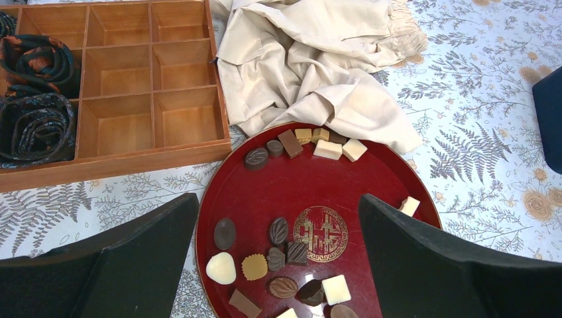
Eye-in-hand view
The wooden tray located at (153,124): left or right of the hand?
left

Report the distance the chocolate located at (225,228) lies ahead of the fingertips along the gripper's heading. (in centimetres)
7.1

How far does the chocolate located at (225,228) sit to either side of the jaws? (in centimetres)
left: 6.4

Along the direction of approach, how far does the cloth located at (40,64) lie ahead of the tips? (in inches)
8.7

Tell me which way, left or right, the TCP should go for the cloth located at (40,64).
left

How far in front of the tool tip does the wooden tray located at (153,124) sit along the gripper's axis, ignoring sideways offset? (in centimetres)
18.1

